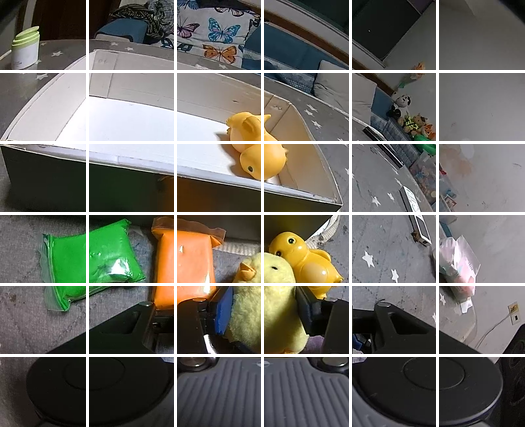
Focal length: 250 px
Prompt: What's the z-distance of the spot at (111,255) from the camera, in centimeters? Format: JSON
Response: {"estimate_cm": 13.6}

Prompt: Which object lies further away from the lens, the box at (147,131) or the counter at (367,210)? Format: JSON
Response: {"estimate": "counter"}

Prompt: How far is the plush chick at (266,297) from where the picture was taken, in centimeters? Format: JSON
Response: {"estimate_cm": 13.7}

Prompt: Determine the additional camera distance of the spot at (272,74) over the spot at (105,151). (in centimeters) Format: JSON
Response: {"estimate_cm": 133.0}

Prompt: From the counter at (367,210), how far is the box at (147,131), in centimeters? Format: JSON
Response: {"estimate_cm": 33.9}

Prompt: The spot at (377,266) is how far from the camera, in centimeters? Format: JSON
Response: {"estimate_cm": 30.4}

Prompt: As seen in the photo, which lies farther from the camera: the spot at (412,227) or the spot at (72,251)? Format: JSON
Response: {"estimate": "spot at (412,227)"}

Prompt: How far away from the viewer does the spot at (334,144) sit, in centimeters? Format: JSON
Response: {"estimate_cm": 45.8}

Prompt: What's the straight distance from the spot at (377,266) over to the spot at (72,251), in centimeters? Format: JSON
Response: {"estimate_cm": 33.4}

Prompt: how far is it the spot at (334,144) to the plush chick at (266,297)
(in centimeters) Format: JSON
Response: {"estimate_cm": 41.0}

